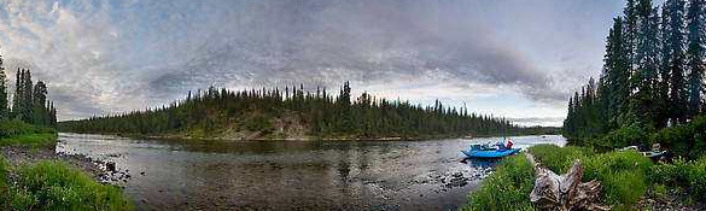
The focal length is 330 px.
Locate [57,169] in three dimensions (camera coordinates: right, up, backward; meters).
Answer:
(-12.16, -2.64, -14.27)

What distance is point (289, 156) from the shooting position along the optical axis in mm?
46977

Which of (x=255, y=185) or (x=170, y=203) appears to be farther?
(x=255, y=185)

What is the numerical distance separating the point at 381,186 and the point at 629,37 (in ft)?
147

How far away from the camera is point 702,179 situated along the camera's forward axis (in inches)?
360

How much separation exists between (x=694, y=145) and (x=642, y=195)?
22.9 m

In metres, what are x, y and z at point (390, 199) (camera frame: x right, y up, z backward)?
(2.04, -4.94, -17.12)

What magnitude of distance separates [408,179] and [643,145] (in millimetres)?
26522

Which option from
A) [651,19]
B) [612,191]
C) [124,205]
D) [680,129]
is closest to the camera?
[612,191]

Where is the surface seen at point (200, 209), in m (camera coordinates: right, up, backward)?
(-6.73, -4.64, -15.09)

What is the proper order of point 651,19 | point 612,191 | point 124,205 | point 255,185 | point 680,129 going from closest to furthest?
point 612,191 → point 124,205 → point 255,185 → point 680,129 → point 651,19

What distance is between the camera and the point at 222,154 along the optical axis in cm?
4827

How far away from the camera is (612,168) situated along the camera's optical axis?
45.1 feet

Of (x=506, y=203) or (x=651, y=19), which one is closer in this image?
(x=506, y=203)

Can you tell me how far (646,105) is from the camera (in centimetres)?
3567

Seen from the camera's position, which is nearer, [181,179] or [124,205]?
[124,205]

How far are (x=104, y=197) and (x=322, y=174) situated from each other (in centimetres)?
1624

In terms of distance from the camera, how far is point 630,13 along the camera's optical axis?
44.7 m

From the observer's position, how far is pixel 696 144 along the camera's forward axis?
79.4 ft

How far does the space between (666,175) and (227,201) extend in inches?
728

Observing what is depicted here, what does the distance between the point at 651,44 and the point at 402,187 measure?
3915 cm

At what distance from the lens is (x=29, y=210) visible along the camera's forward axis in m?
10.4

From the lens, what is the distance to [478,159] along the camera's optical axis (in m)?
39.2
